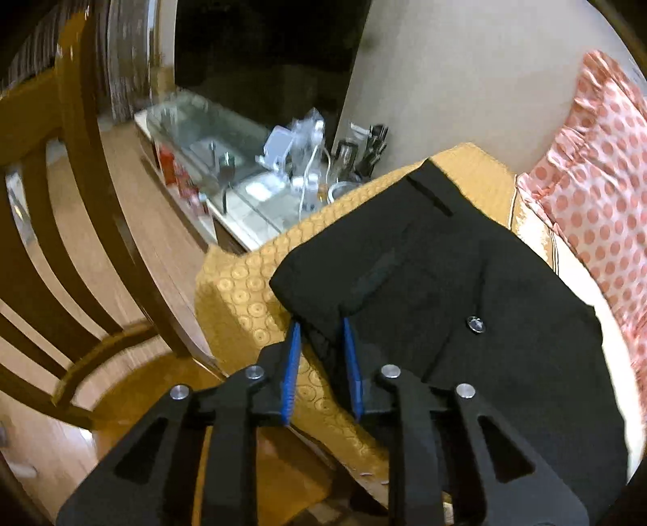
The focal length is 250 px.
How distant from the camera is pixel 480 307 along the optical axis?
0.140 meters

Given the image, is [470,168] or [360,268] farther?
[470,168]

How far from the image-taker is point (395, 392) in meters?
0.065

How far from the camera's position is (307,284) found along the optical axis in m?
0.120

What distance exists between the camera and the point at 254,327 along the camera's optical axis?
133mm

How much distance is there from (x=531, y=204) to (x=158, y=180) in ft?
5.927

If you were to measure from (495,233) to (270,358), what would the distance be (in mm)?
222

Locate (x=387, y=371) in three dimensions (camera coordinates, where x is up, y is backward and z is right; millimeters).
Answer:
(-34, -73, 21)

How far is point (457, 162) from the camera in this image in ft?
1.096

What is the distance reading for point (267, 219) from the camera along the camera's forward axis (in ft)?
1.931

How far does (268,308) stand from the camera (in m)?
0.140

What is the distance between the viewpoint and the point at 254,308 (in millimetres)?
139

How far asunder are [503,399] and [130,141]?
267.8 cm

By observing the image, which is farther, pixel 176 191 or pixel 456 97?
pixel 176 191

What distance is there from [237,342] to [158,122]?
1368 millimetres

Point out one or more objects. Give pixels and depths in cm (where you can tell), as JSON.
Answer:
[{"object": "metal button", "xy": [475, 324], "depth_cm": 13.1}, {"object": "wooden chair", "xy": [81, 243]}, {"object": "cluttered glass-topped cabinet", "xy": [242, 169]}]

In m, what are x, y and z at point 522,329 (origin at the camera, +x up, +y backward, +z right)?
(-0.049, -0.137, 0.151)

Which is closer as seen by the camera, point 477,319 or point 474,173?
point 477,319
